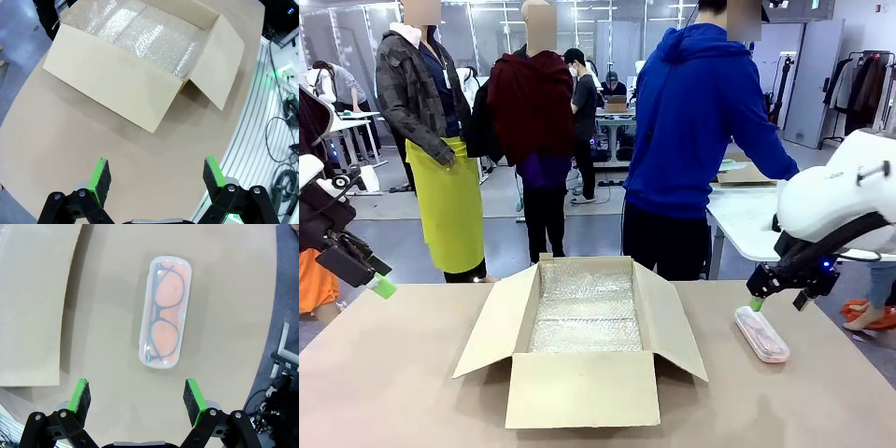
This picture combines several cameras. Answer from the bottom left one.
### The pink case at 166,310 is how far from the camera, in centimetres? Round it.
approximately 26 centimetres

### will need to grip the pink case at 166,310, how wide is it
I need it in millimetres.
approximately 66 millimetres

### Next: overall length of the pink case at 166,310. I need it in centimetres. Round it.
approximately 18 centimetres

